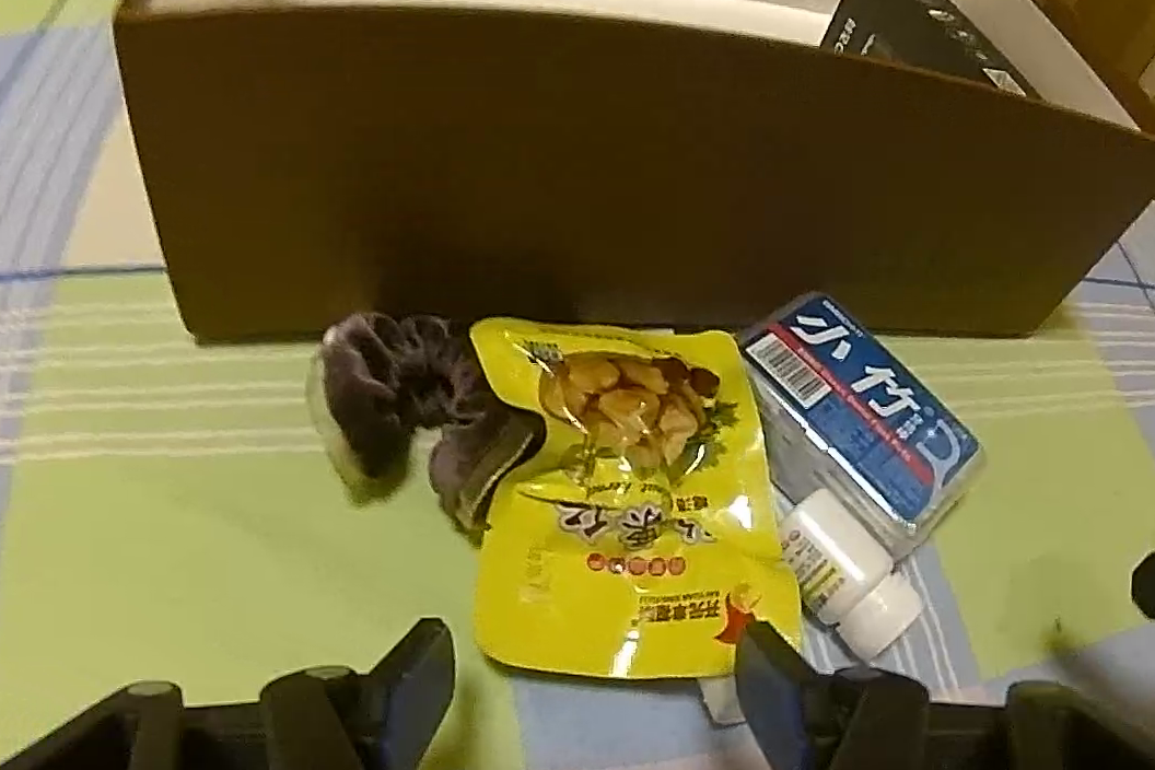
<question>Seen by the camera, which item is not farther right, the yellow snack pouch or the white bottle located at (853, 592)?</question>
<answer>the yellow snack pouch</answer>
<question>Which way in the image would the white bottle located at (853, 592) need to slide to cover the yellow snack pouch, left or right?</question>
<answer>left</answer>
